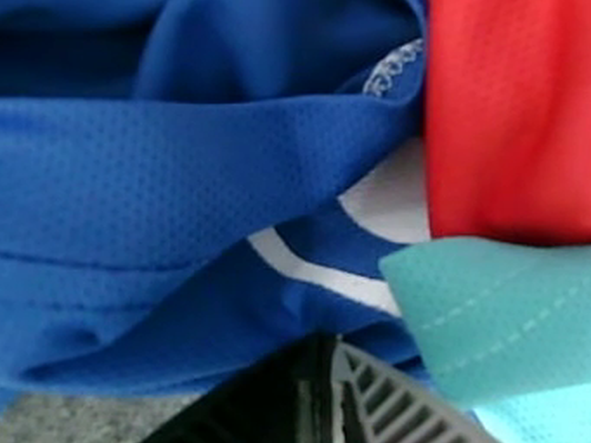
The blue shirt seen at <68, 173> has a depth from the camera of 9 centimeters.
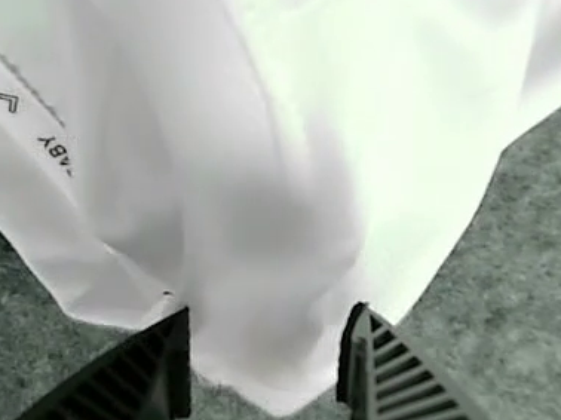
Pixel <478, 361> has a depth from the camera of 15 centimeters.
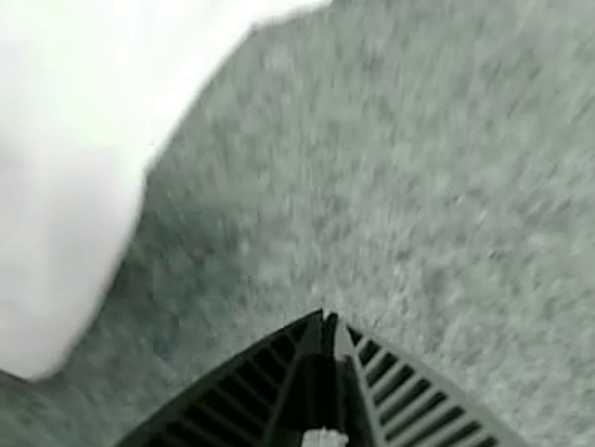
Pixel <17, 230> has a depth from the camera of 15 centimeters.
